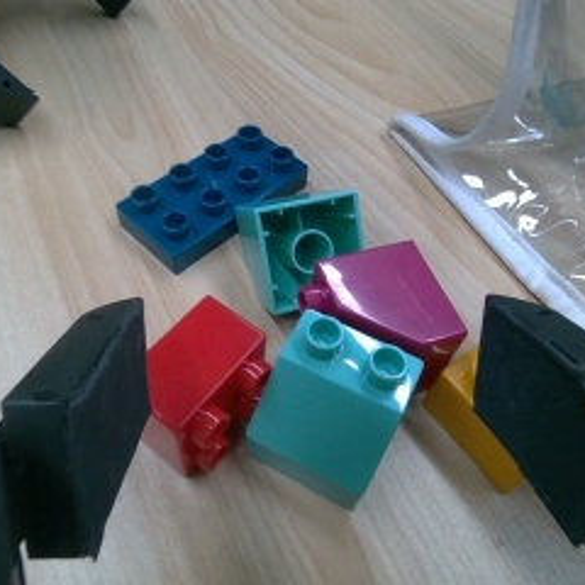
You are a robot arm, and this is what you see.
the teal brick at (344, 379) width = 30 mm
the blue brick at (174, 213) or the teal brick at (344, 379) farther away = the blue brick
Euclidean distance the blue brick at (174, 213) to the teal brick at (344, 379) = 82 mm
